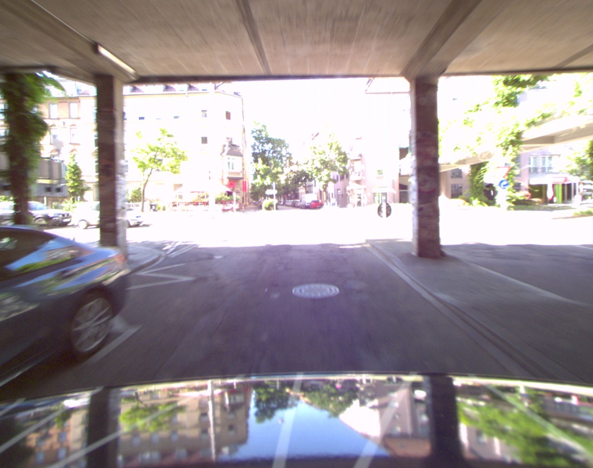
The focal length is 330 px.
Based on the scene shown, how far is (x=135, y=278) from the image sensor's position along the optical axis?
7909 mm

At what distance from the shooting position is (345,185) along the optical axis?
48472 mm

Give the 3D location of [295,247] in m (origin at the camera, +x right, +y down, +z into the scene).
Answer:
(-0.02, 0.43, 11.65)

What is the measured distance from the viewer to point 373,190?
43636mm

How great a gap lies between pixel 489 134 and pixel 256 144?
145 feet

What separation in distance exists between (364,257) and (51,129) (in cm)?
950

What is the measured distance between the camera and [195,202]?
128 feet

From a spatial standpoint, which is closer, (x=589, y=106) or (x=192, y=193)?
(x=589, y=106)

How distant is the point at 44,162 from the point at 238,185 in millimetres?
35863

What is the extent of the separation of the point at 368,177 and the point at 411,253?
35.9m

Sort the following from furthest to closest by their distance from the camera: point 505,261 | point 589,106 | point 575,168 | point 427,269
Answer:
point 575,168, point 589,106, point 505,261, point 427,269

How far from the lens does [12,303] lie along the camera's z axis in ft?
9.32

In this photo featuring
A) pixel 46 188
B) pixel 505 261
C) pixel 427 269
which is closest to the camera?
pixel 427 269

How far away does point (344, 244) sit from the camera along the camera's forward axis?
12082 mm

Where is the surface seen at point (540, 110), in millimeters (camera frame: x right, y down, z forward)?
(11770, -5942, 15442)

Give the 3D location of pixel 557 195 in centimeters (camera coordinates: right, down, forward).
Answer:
(3418, -512, 4279)

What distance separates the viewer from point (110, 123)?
309 inches

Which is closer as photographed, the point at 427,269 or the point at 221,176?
the point at 427,269

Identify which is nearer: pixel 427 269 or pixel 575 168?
pixel 427 269

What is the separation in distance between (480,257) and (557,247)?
11.8 ft

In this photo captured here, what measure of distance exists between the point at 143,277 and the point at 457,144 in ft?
79.6

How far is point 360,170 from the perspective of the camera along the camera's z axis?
44133 mm

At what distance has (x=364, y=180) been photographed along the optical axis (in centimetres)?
4392
